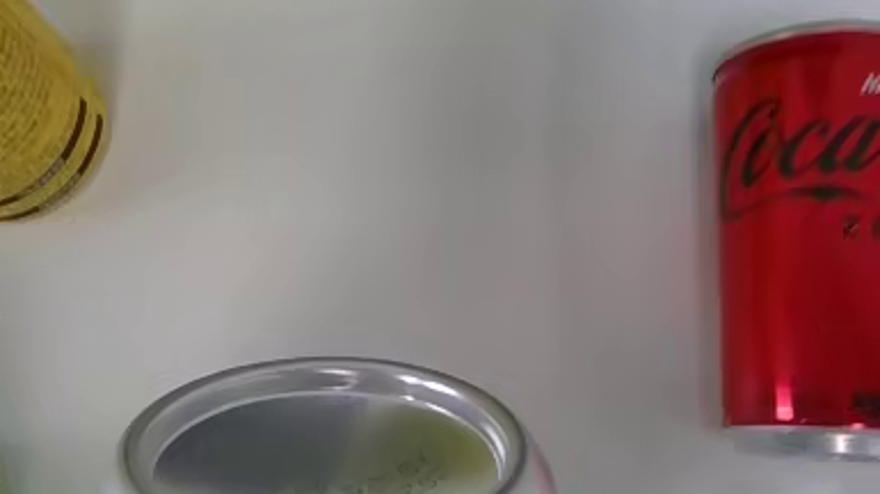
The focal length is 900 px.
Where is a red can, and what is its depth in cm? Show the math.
Position in the image: (798, 140)
Edges: (797, 28), (797, 449)
Span in pixels = 449 - 28 = 421 px
Physical span ≈ 10.9 cm
Distance from the camera = focal length * physical span / span in pixels = 900 * 10.9 / 421 = 23.3 cm
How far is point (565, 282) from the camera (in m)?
0.27
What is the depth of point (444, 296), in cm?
27.3
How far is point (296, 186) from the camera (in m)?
0.29
